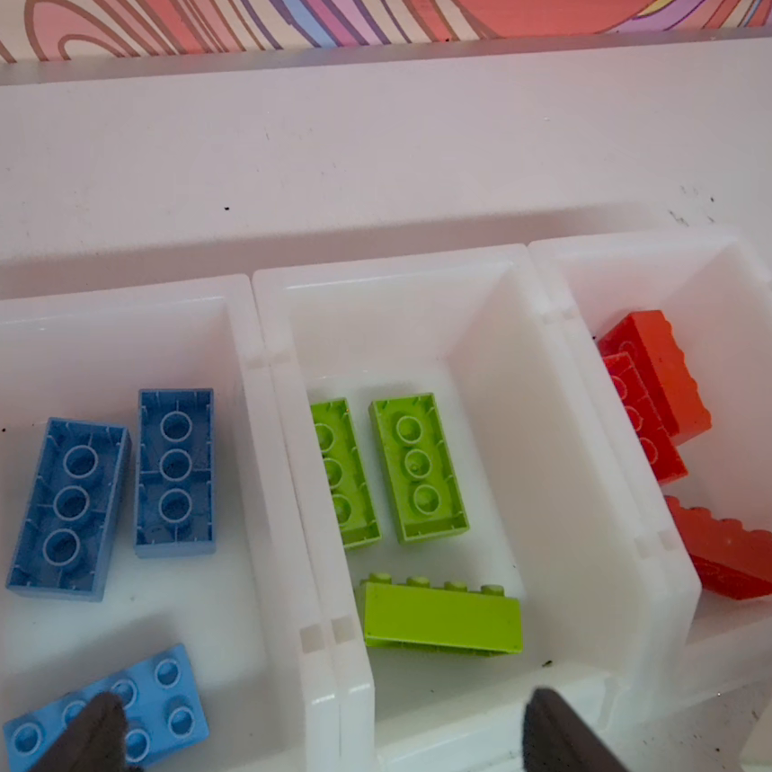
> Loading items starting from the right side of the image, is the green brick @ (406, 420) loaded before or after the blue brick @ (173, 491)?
before
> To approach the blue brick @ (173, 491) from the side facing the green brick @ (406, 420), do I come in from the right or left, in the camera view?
right
